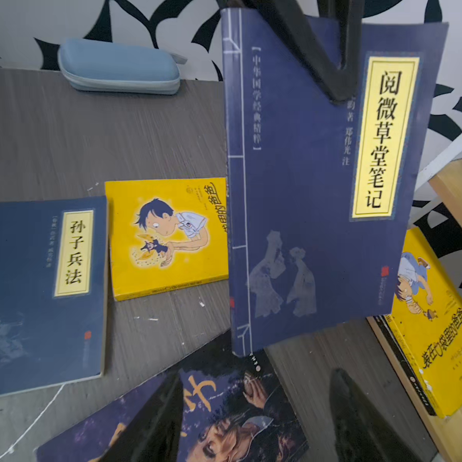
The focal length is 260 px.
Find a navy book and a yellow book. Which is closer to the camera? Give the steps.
Navy book: pixel (19, 334), depth ≈ 24.2 cm
Yellow book: pixel (168, 215), depth ≈ 34.8 cm
Comparison: 24.2 < 34.8
Answer: navy book
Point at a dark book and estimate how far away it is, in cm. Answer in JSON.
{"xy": [235, 406], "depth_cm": 27.3}
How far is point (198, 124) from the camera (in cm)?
46.7
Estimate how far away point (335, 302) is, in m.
0.192
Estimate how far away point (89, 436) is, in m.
0.214
